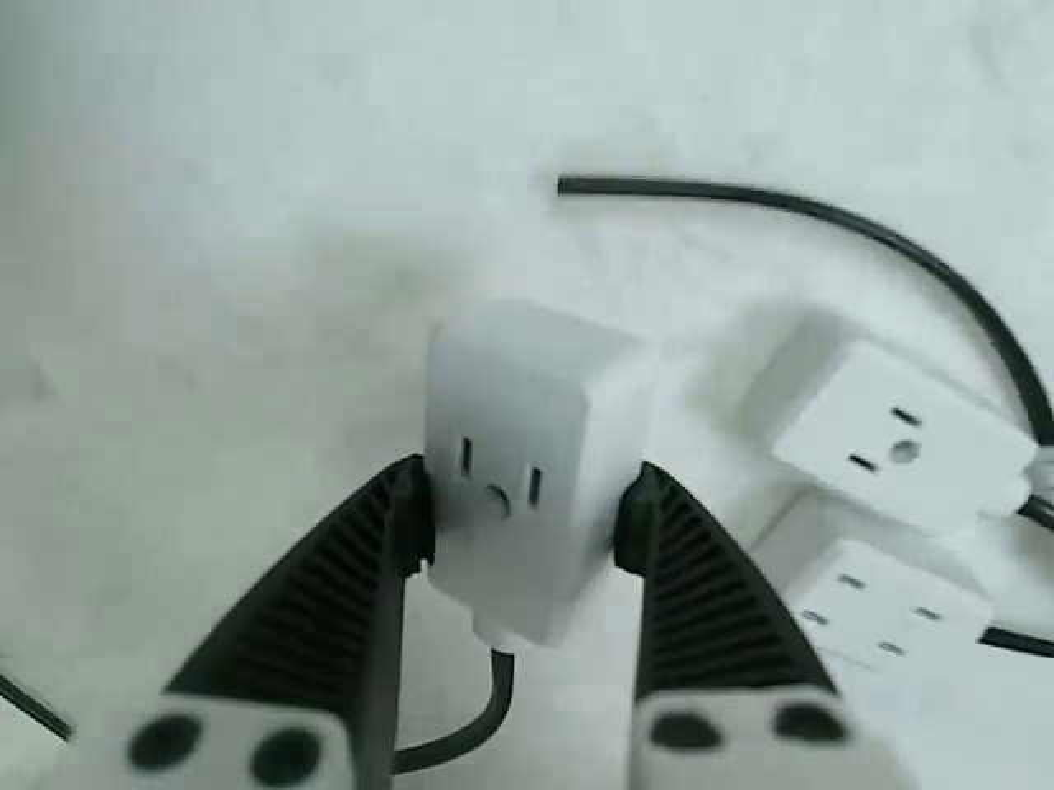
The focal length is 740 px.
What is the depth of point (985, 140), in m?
0.143
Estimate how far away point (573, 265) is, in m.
0.156
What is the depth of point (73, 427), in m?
0.175
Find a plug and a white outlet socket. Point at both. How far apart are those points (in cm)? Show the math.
Plug: pixel (883, 432), depth ≈ 15.1 cm
White outlet socket: pixel (880, 599), depth ≈ 16.6 cm
Offset across the image ≈ 3.9 cm
Depth offset = 16.6 − 15.1 = 1.5 cm
Total distance = √(offset across the image² + depth offset²) = √(3.9² + 1.5²) = 4.2 cm
